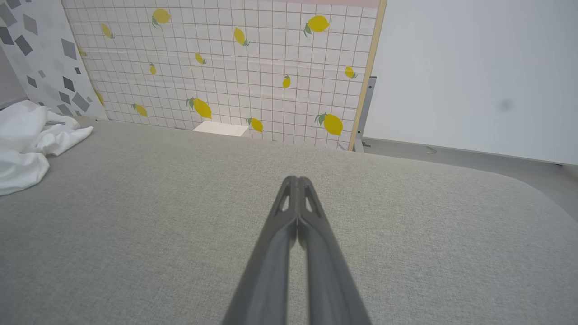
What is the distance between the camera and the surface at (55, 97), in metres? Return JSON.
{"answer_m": 1.145}
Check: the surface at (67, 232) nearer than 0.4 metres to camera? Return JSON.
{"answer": true}
